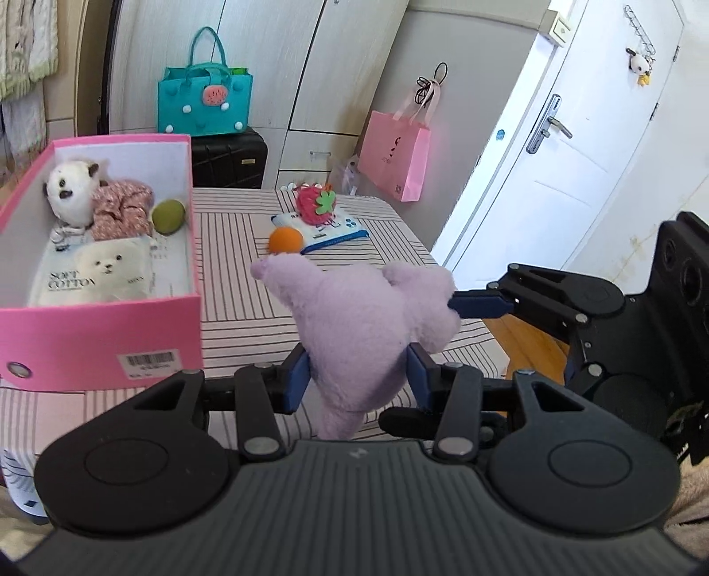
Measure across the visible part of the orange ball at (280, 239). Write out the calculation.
True span ≈ 4.4 cm
Opposite edges: (268, 240), (303, 239)
Span in the image = √((303 - 268)² + (240 - 239)²) = 35 px
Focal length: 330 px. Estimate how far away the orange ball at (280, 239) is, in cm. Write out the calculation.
Depth = focal length · true span / span in the image = 330 · 4.4 / 35 = 41.5 cm
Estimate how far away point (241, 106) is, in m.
0.889
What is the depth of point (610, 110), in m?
0.867
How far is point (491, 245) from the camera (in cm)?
116.7
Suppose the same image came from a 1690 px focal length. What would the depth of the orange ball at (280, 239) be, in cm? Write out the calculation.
Depth = focal length · true span / span in the image = 1690 · 4.4 / 35 = 212.5 cm
